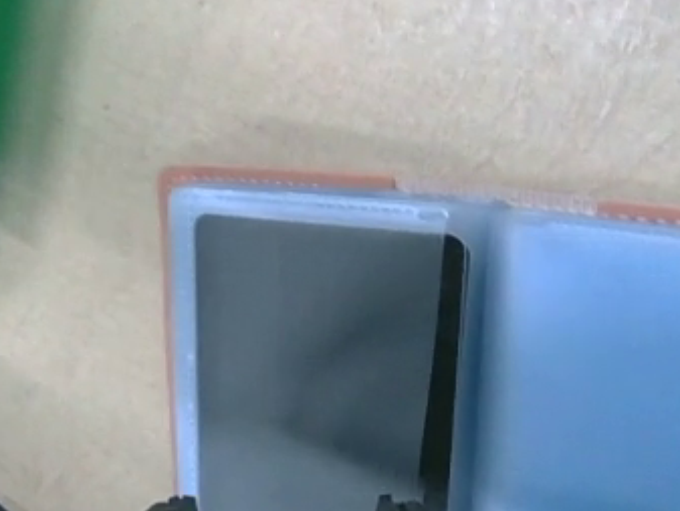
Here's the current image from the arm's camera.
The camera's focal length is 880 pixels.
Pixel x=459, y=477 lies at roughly 16.2 cm from the camera.
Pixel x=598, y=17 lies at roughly 15.5 cm from the camera.
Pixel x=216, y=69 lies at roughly 20.2 cm from the camera.
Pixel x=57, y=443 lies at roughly 25.8 cm from the camera.
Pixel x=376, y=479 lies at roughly 16.9 cm from the camera.
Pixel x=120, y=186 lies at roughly 22.5 cm from the camera.
